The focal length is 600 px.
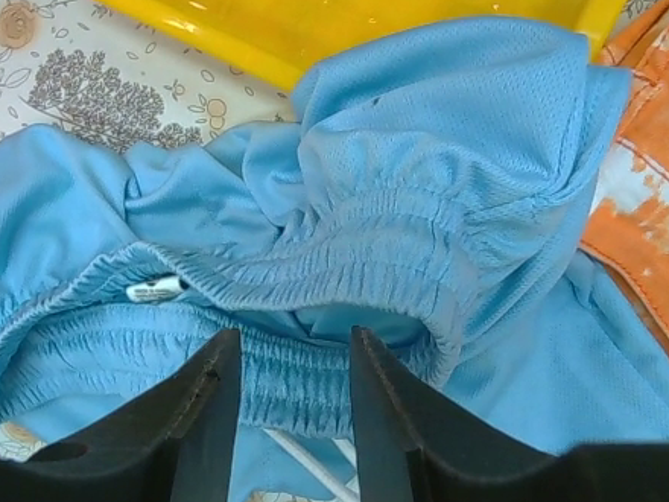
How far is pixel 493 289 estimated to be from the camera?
0.225m

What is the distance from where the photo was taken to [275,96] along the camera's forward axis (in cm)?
31.1

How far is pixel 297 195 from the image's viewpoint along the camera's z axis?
27.6cm

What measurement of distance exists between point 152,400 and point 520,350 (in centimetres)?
20.2

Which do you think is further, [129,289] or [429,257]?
[129,289]

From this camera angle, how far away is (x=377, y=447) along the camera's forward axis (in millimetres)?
92

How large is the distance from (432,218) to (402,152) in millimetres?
24

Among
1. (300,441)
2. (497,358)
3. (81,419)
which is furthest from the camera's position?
(81,419)

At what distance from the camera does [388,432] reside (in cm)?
8.4

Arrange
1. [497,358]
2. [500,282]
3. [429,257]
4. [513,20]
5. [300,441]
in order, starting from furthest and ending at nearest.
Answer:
[300,441] → [497,358] → [500,282] → [513,20] → [429,257]

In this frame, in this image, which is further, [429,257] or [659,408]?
[659,408]

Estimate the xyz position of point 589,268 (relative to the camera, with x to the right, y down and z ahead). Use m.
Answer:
(0.103, 0.007, 0.248)

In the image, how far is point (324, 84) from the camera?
225 mm

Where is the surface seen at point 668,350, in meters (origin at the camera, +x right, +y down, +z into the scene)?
(0.139, 0.042, 0.255)

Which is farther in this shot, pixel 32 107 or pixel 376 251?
pixel 32 107

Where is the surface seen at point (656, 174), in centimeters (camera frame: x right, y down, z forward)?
(11.4, -2.7, 21.8)

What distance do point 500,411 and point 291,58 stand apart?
19.7 centimetres

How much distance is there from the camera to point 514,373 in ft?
0.865

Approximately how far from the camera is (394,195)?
191 millimetres

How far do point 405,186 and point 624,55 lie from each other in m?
0.112

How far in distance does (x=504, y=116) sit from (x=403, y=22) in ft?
0.399

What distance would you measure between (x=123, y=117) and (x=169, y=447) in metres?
0.295

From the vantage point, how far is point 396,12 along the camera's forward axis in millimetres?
291
